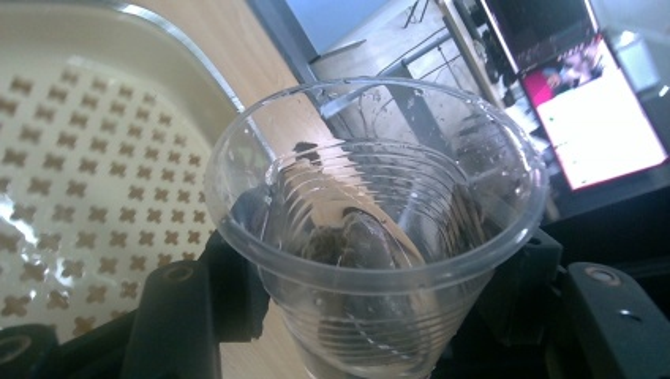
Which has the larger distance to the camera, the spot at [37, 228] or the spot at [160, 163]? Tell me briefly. My answer is the spot at [160, 163].
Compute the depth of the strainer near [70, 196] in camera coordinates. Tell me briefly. I'd say 132 mm.
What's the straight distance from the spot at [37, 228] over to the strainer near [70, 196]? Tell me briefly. My estimate is 16 mm.
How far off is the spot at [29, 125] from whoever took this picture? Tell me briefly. Close to 131 mm.
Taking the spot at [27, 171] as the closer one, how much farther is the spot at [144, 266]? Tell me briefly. The spot at [144, 266] is farther by 21 mm.
